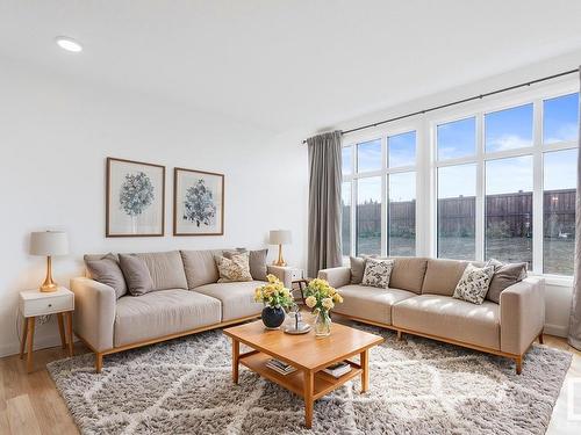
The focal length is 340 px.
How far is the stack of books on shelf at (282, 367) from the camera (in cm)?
223.6
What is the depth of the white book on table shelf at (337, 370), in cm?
221.1
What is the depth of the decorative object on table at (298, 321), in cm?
250.2
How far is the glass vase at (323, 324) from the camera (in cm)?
241.0
